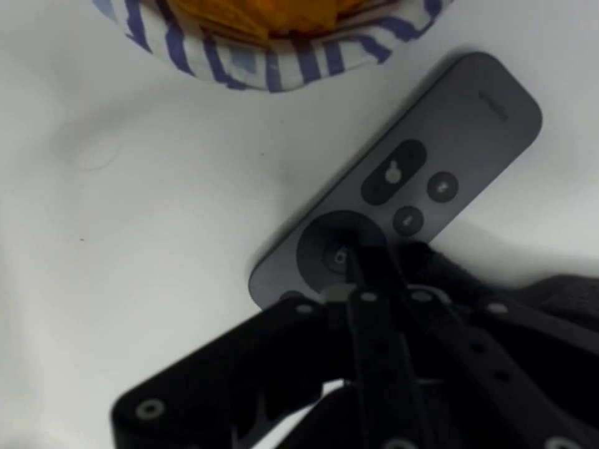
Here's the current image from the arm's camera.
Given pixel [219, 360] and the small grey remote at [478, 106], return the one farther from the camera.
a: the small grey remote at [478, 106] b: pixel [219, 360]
a
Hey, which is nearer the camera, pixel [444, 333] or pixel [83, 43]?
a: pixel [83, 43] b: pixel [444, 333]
b
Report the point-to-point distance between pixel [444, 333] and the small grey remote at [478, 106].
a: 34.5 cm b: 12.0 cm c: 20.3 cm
b
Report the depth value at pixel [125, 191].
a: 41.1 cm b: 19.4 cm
b
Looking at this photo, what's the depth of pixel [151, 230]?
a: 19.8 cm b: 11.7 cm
a
